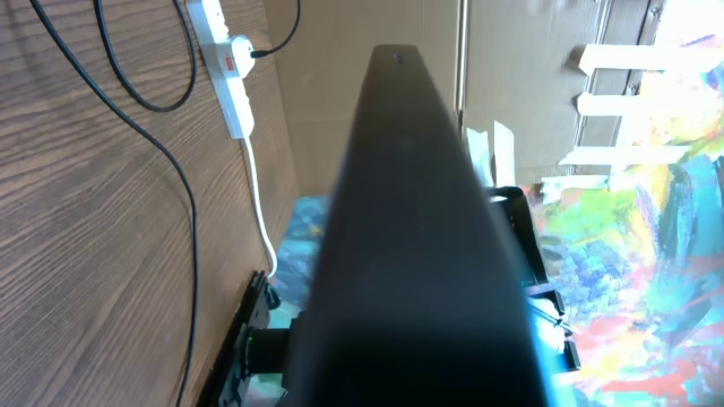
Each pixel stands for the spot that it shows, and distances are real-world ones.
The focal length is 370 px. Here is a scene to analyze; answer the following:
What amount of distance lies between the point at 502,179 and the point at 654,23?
47.5 centimetres

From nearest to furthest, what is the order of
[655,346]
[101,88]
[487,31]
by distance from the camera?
[101,88] → [487,31] → [655,346]

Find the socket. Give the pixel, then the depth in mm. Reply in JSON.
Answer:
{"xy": [227, 68], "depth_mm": 517}

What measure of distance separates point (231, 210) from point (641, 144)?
1.04 meters

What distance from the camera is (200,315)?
471 millimetres

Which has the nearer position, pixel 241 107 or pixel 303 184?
pixel 241 107

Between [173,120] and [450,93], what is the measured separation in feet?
2.18

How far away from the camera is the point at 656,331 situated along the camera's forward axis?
133.6cm

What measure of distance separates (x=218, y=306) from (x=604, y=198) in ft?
3.47

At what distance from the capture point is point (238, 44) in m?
0.51

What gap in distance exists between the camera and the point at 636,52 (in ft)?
2.79

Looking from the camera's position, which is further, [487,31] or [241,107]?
[487,31]

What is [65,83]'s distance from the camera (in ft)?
0.93

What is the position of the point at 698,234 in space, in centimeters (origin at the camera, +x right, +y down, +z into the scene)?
(103.6, 9.2, 112.0)

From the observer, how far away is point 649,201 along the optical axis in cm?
105.5

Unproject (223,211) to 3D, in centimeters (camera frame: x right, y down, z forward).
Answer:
(-20.9, 1.1, 55.3)

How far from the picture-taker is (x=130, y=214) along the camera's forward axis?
34.8 cm

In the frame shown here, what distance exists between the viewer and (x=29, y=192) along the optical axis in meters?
0.25
